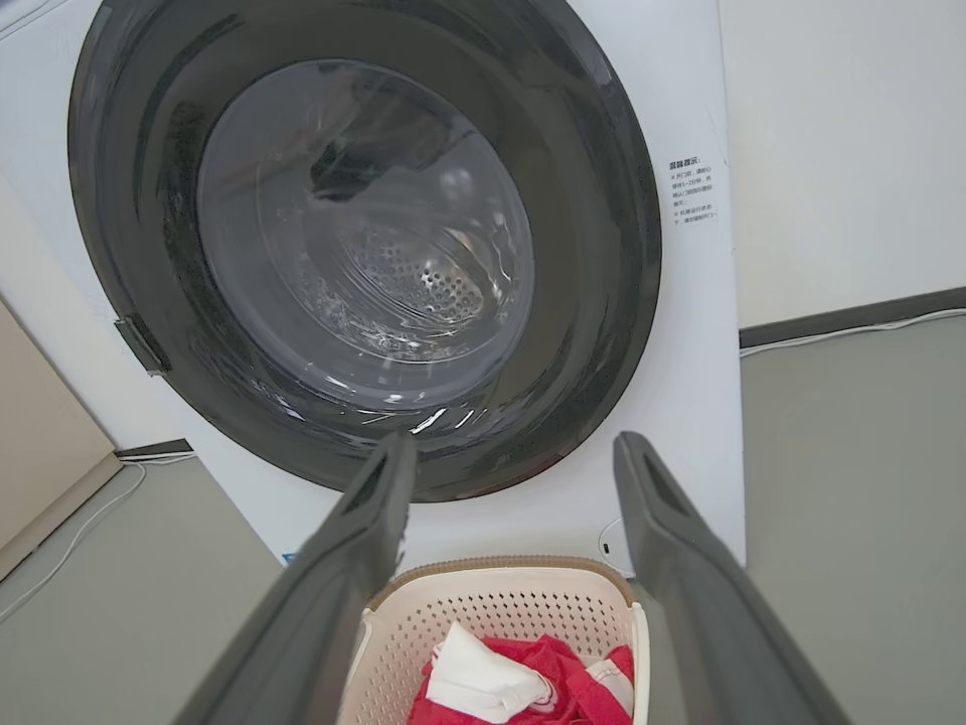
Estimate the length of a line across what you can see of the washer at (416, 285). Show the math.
Real span ≈ 59.7 cm
Endpoints: (81, 285), (734, 285)
Apparent span = 734 - 81 = 653 px
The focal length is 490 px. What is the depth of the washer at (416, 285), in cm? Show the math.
Depth = focal length * real span / apparent span = 490 * 59.7 / 653 = 44.8 cm
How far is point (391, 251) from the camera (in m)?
0.453
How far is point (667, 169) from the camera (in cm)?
35.7
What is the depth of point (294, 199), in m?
0.432
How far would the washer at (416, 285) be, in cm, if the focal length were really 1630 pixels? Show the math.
Depth = focal length * real span / apparent span = 1630 * 59.7 / 653 = 149.0 cm
